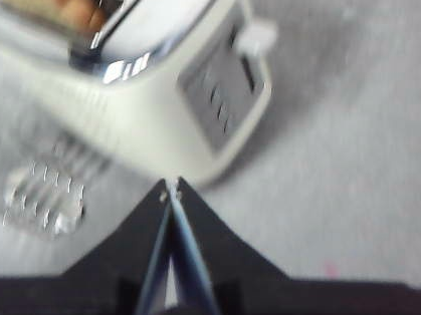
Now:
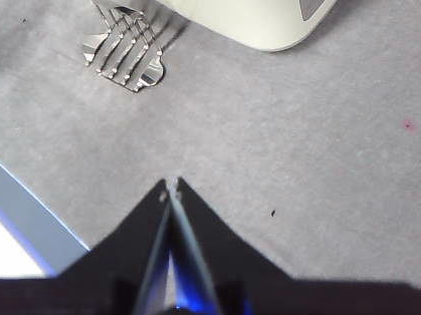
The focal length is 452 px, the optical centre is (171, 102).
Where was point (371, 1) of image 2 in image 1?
[287, 135]
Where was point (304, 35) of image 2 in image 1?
[218, 172]
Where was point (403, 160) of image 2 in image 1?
hidden
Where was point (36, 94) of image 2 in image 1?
out of view
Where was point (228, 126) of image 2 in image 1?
hidden
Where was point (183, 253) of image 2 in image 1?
on the gripper
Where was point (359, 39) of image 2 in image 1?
[278, 174]
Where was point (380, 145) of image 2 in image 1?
hidden
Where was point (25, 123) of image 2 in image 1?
out of view
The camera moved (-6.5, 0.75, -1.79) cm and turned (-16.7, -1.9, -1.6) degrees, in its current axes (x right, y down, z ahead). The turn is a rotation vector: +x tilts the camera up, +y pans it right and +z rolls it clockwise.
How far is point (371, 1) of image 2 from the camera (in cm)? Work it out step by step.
Match in image 1: (287, 135)
Lens distortion: small
Corrected for the turn = (287, 135) rotated by (16.7, 1.9, 1.6) degrees = (307, 5)
Parallax in x = 307 - 371 = -64 px
Pixels from centre = 307 - 171 = 136 px
Depth = (focal length * move right - pixels from centre * move ahead) / parallax = (452 * (-6.5) - 136 * (-1.79)) / (-64) = (-2938 - (-243.44)) / (-64) = -2694.56 / (-64) = 42.1 cm
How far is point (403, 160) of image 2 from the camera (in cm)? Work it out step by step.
Match in image 1: hidden, so can't triangulate
Depth by eye ~ 37.0 cm
